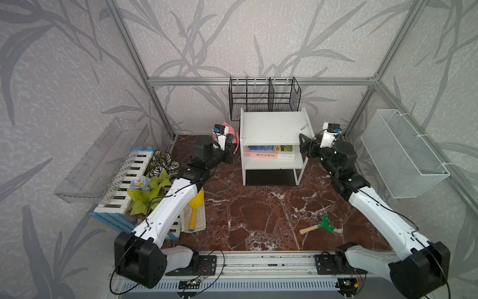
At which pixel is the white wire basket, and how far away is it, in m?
(400, 167), 0.804 m
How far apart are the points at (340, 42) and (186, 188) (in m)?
0.91
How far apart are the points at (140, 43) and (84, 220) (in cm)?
75.8
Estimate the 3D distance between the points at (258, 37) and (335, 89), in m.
0.52
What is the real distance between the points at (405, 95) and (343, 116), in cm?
37.9
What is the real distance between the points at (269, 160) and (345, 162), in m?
0.38
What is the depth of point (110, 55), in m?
0.74
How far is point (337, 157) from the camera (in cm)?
55.8
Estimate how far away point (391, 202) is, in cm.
89.0
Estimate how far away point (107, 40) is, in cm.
72.5
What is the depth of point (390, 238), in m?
0.45
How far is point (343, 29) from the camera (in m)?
0.81
